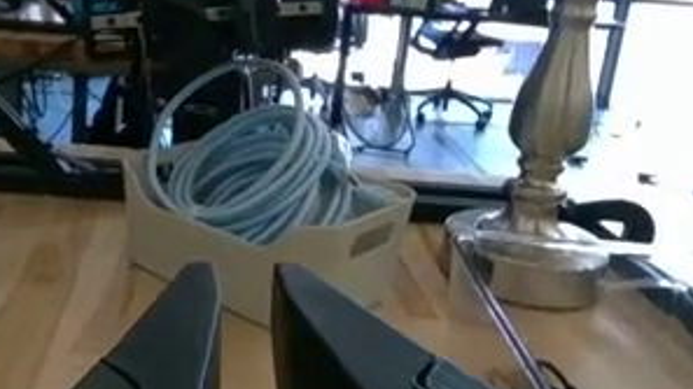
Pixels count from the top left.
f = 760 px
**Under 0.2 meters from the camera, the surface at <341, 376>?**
Yep

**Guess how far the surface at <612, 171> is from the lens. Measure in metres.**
4.105

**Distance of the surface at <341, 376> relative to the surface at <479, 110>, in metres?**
4.261

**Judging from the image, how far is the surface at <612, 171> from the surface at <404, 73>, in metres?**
1.127

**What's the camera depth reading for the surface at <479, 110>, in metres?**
4.258

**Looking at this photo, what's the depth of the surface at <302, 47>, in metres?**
0.576

